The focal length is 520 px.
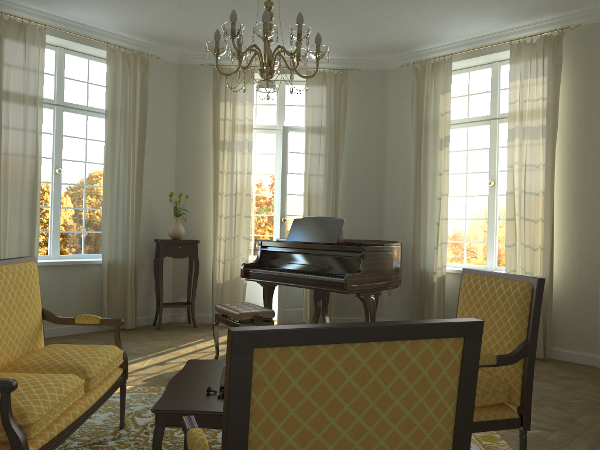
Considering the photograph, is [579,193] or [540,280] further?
[579,193]

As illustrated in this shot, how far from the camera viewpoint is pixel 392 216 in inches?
274

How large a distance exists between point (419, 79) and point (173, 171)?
343cm

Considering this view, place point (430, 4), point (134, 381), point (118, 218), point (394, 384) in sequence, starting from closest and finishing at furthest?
point (394, 384) → point (134, 381) → point (430, 4) → point (118, 218)

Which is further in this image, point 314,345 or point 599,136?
point 599,136

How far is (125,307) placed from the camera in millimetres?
6344

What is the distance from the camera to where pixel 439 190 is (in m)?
6.20

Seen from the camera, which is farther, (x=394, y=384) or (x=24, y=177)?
(x=24, y=177)

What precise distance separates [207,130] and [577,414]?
534 cm

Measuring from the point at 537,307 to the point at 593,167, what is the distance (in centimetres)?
333

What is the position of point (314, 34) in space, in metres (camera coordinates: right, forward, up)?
(0.17, 6.14, 2.25)

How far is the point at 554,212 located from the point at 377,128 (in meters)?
2.57

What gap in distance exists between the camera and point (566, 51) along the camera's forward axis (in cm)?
549

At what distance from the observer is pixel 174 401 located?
2.41m

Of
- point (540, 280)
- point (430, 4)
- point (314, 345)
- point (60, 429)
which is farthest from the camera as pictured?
point (430, 4)

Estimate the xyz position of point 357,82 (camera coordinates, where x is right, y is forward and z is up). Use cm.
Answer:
(78, 709, 194)

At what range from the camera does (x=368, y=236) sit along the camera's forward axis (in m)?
7.09

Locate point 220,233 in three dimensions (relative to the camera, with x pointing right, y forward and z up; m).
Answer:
(-1.05, 6.84, -0.11)

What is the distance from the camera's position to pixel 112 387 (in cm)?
297

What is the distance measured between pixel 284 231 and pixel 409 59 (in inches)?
110

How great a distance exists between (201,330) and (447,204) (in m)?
3.39

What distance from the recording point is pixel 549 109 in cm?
543

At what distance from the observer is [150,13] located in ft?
18.5
